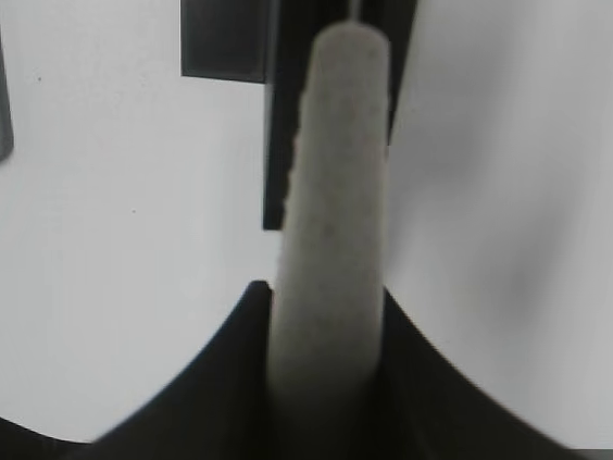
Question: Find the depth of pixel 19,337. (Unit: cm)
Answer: ~24.8 centimeters.

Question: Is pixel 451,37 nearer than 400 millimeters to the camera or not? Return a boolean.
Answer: True

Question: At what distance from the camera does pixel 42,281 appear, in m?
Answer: ~0.234 meters.

